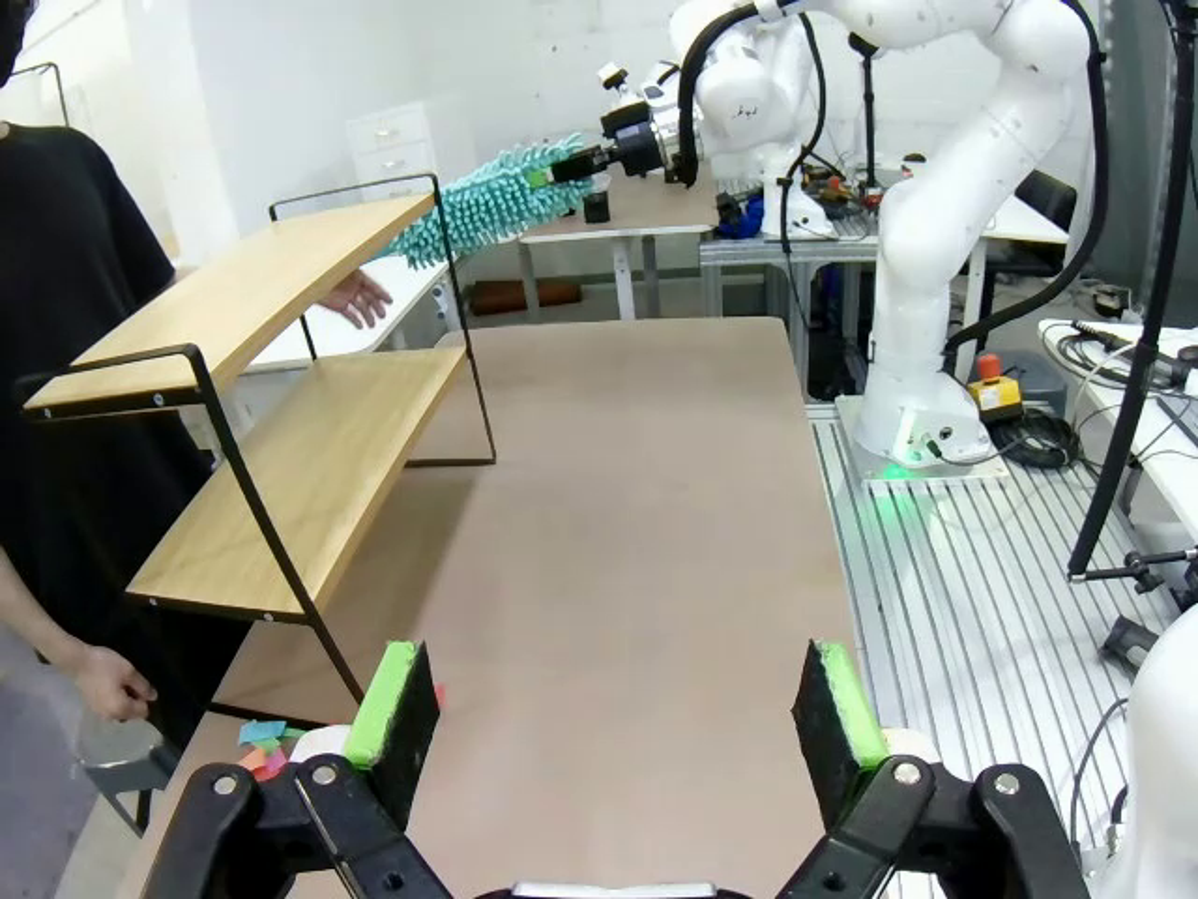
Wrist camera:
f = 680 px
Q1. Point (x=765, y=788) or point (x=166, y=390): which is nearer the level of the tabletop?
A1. point (x=765, y=788)

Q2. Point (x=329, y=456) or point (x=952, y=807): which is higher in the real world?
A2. point (x=952, y=807)

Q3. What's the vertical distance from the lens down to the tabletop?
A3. 18.5 in

